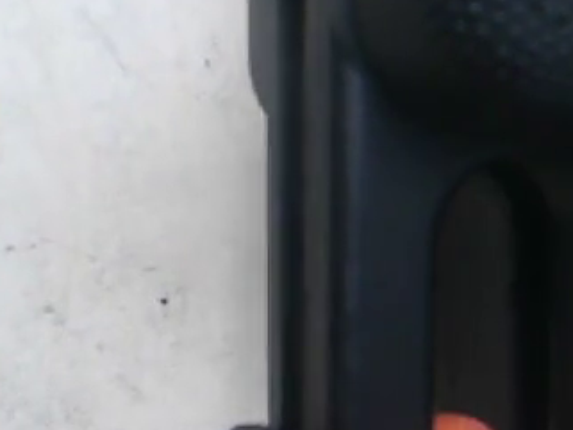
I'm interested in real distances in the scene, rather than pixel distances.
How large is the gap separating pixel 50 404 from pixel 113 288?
2.7 centimetres

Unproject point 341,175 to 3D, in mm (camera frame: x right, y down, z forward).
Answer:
(6, -4, 90)

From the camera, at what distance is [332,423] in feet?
0.295

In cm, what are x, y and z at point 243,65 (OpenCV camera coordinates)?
(-0.9, -3.2, 19.3)

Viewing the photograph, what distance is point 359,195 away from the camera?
3.51 inches

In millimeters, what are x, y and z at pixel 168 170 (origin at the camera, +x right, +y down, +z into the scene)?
(-25, -9, 191)

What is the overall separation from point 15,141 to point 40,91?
1.2 cm

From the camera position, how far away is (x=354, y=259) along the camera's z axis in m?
0.089

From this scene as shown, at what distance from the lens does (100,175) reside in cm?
18.9

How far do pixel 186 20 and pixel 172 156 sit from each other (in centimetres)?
2.9

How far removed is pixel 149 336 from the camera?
189 mm

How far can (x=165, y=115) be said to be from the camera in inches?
7.52

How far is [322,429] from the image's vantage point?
0.092m

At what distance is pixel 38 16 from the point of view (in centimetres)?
18.9

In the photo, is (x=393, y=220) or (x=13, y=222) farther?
(x=13, y=222)

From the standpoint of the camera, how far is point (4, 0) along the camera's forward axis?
0.619 ft

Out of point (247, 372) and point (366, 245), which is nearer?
point (366, 245)

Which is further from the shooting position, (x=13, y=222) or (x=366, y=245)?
(x=13, y=222)

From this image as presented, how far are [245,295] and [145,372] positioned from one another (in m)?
0.027

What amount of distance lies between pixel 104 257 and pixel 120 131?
0.027 metres

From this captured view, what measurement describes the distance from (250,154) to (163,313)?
0.039 m
